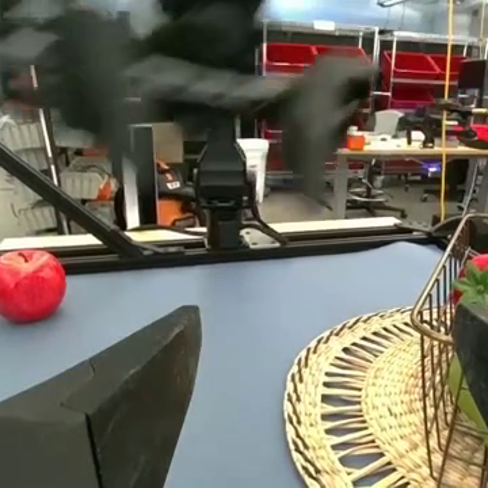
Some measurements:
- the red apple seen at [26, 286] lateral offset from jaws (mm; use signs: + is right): -275
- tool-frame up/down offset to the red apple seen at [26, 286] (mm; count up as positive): -142
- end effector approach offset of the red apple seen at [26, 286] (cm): 31
